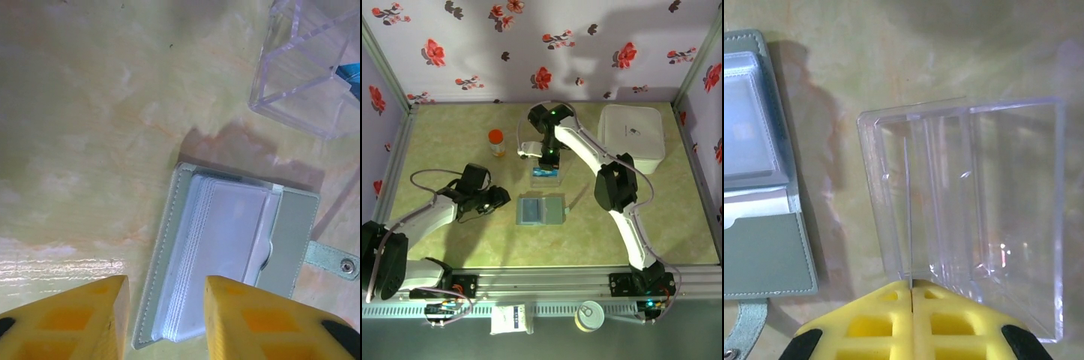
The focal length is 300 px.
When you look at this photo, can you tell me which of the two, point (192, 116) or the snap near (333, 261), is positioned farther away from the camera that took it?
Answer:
The snap near (333, 261).
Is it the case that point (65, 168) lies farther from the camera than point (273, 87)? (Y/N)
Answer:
N.
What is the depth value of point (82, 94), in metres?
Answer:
0.12 m.
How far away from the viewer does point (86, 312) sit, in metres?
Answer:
0.07 m.
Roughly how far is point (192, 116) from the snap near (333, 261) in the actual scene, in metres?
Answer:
0.19 m.
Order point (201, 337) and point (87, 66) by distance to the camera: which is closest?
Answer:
Point (87, 66).
